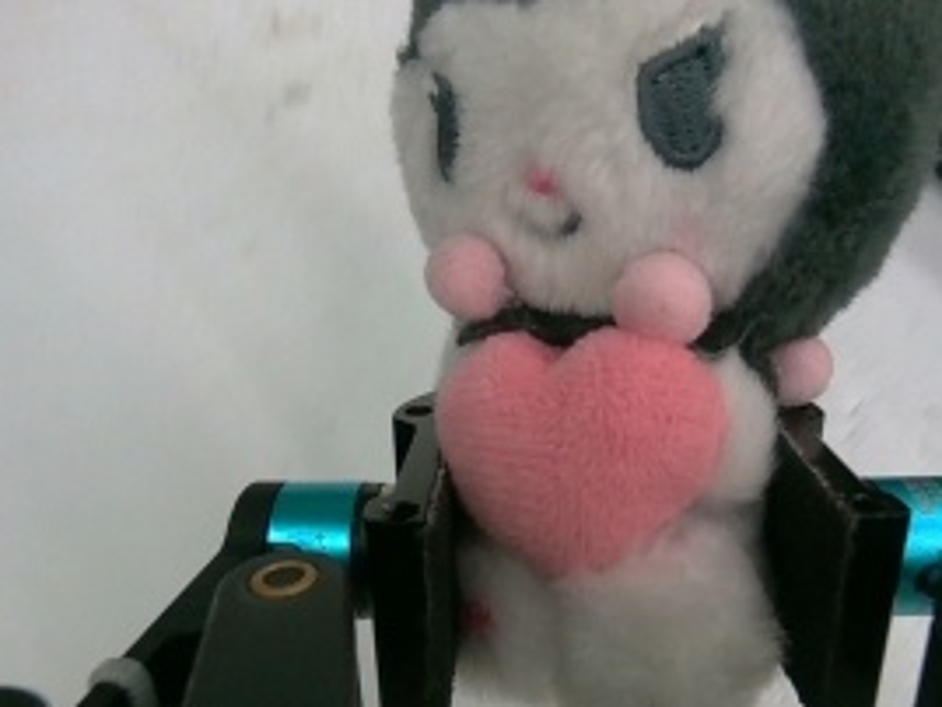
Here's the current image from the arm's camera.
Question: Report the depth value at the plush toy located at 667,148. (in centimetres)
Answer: 7.2 cm.

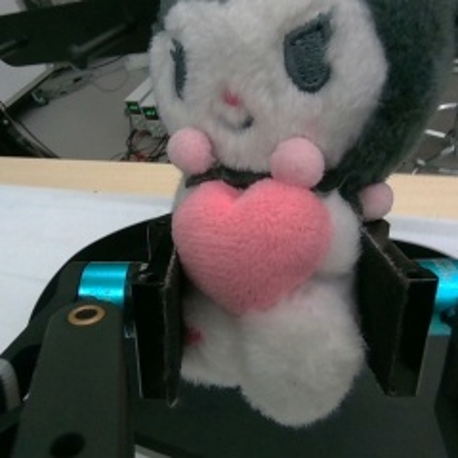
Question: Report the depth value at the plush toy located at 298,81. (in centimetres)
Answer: 7.3 cm.

